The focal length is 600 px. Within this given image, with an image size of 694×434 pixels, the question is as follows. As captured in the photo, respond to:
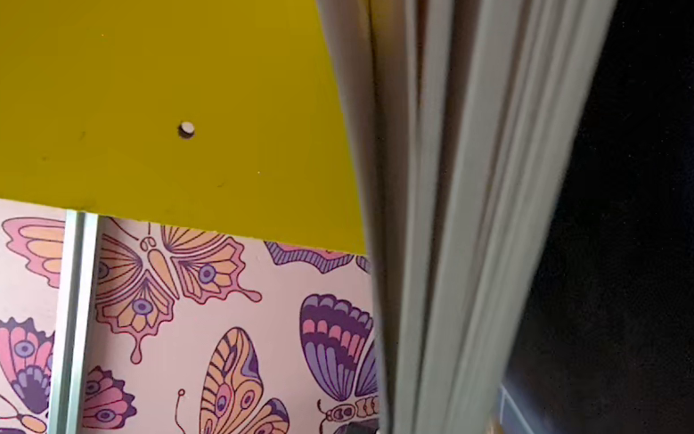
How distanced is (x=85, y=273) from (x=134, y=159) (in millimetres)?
465

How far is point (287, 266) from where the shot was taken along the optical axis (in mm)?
703

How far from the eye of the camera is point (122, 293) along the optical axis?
2.271 ft

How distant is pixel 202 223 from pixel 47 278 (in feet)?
1.665

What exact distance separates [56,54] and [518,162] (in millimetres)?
202

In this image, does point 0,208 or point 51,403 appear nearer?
point 0,208

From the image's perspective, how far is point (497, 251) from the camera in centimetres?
7.0

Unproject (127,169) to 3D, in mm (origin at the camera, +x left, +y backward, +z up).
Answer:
(81, -237, 17)

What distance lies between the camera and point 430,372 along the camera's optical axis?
73 mm

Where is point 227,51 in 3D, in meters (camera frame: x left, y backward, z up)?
(0.043, -0.229, 0.058)

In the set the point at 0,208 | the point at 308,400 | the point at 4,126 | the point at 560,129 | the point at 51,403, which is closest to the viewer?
the point at 560,129

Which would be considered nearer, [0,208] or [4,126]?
[4,126]

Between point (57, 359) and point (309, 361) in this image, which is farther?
point (309, 361)

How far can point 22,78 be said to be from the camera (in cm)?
22.3

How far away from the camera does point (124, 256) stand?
678mm

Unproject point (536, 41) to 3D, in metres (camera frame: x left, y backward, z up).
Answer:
(-0.021, -0.063, 0.018)

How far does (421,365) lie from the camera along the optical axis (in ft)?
0.241

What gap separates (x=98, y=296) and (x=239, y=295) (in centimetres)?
14.7

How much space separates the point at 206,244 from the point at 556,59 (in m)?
0.646

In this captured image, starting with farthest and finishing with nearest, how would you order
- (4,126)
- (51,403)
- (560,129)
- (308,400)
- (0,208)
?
1. (308,400)
2. (51,403)
3. (0,208)
4. (4,126)
5. (560,129)

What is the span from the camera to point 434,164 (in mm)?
69

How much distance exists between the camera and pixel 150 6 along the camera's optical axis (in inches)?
8.74

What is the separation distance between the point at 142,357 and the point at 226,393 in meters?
0.105
